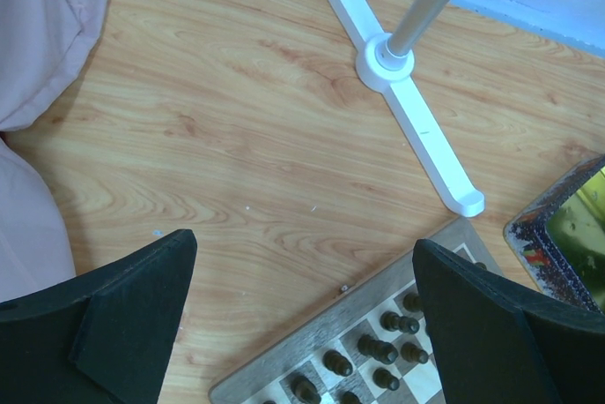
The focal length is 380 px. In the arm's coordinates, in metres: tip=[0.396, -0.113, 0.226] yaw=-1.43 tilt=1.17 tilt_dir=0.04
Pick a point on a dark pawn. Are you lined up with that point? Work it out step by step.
Dark pawn: at (394, 322)
Spot straight below the gripper: (251, 280)
Gap right in the picture ≈ 0.117 m
Gap up in the picture ≈ -0.034 m
Picture right, in the arm's axes = (cos(yaw), sin(yaw)) = (cos(-1.43), sin(-1.43)) = (0.140, -0.990)
Picture up, in the arm's axes = (-sin(yaw), cos(yaw)) = (0.990, 0.140)
Move = gap right * picture right + gap up * picture up = 0.117 * (0.140, -0.990) + (-0.034) * (0.990, 0.140) = (-0.017, -0.121) m
Goal = tip + move = (0.396, -0.113) + (-0.017, -0.121) = (0.379, -0.234) m
Distance to move = sqrt((-0.017)^2 + (-0.121)^2) = 0.122 m
Lined up (within 0.02 m)? 0.122 >= 0.02, so no
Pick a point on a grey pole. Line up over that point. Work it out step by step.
Grey pole: at (405, 33)
Spot straight below the gripper: (251, 280)
Gap right in the picture ≈ 0.123 m
Gap up in the picture ≈ 0.223 m
Picture right, in the arm's axes = (cos(yaw), sin(yaw)) = (cos(-1.43), sin(-1.43)) = (0.140, -0.990)
Picture up, in the arm's axes = (-sin(yaw), cos(yaw)) = (0.990, 0.140)
Move = gap right * picture right + gap up * picture up = 0.123 * (0.140, -0.990) + 0.223 * (0.990, 0.140) = (0.238, -0.091) m
Goal = tip + move = (0.396, -0.113) + (0.238, -0.091) = (0.634, -0.204) m
Distance to move = sqrt(0.238^2 + (-0.091)^2) = 0.255 m
Lined up before the move (within 0.02 m)? 0.255 >= 0.02, so no
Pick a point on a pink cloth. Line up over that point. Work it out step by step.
Pink cloth: at (11, 29)
Spot straight below the gripper: (251, 280)
Gap right in the picture ≈ -0.212 m
Gap up in the picture ≈ 0.189 m
Picture right, in the arm's axes = (cos(yaw), sin(yaw)) = (cos(-1.43), sin(-1.43)) = (0.140, -0.990)
Picture up, in the arm's axes = (-sin(yaw), cos(yaw)) = (0.990, 0.140)
Move = gap right * picture right + gap up * picture up = -0.212 * (0.140, -0.990) + 0.189 * (0.990, 0.140) = (0.157, 0.236) m
Goal = tip + move = (0.396, -0.113) + (0.157, 0.236) = (0.553, 0.123) m
Distance to move = sqrt(0.157^2 + 0.236^2) = 0.283 m
Lined up before the move (within 0.02 m)? 0.283 >= 0.02, so no
